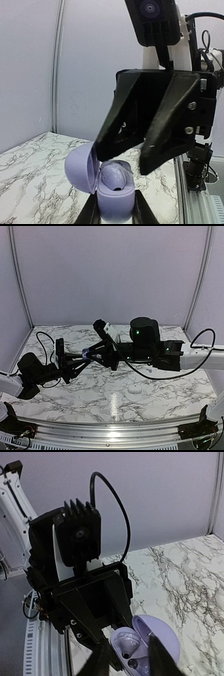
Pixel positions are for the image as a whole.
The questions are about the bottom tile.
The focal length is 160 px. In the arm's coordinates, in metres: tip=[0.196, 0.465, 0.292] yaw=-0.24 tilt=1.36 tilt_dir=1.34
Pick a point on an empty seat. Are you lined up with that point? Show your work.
Empty seat: pixel (132, 663)
Going straight down, the gripper lands at: (129, 647)
Error right in the picture ≈ 0.001 m
Error up in the picture ≈ -0.009 m
Picture right, in the arm's axes = (cos(yaw), sin(yaw)) = (cos(-0.24), sin(-0.24)) = (0.971, -0.238)
Picture up, in the arm's axes = (-sin(yaw), cos(yaw)) = (0.238, 0.971)
Move = error right * picture right + error up * picture up = 0.001 * (0.971, -0.238) + (-0.009) * (0.238, 0.971) = (-0.001, -0.009) m
Target = tip + move = (0.196, 0.465) + (-0.001, -0.009) = (0.195, 0.456) m
Distance to move = sqrt((-0.001)^2 + (-0.009)^2) = 0.009 m
Lined up (within 0.02 m)? 0.009 < 0.02, so yes
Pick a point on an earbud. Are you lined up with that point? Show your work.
Earbud: pixel (128, 643)
Going straight down, the gripper lands at: (129, 647)
Error right in the picture ≈ -0.002 m
Error up in the picture ≈ 0.003 m
Picture right, in the arm's axes = (cos(yaw), sin(yaw)) = (cos(-0.24), sin(-0.24)) = (0.971, -0.238)
Picture up, in the arm's axes = (-sin(yaw), cos(yaw)) = (0.238, 0.971)
Move = error right * picture right + error up * picture up = -0.002 * (0.971, -0.238) + 0.003 * (0.238, 0.971) = (-0.001, 0.003) m
Target = tip + move = (0.196, 0.465) + (-0.001, 0.003) = (0.195, 0.468) m
Distance to move = sqrt((-0.001)^2 + 0.003^2) = 0.003 m
Lined up (within 0.02 m)? 0.003 < 0.02, so yes
